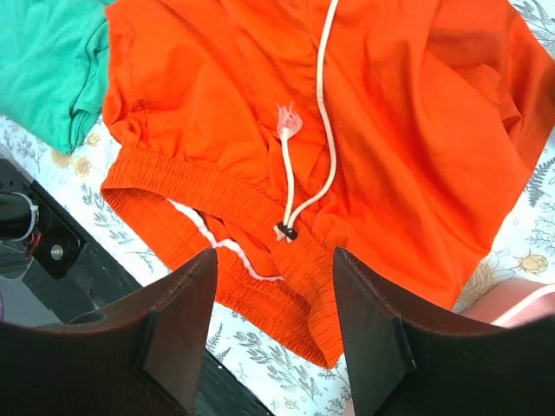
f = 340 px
Assess if the white drawstring at 320,87 is at a larger distance from the camera than the red-orange shorts at 217,95. (yes/no)
no
Could you estimate how far the surface at 140,65 is from the camera? Answer in m.
around 0.335 m
How much distance lies between the green cloth at 42,61 and the surface at 160,308, point to point? Answer in m.
around 0.499 m
Based on this photo, what's the distance between the red-orange shorts at 217,95 and the white drawstring at 320,87? Answer in m.
around 0.108 m
What's the depth of the green cloth at 42,61 in this frame? Answer in m.
around 0.436 m
Give an estimate of the distance between the surface at 174,238 and the surface at 472,327. Answer in m.
around 0.323 m
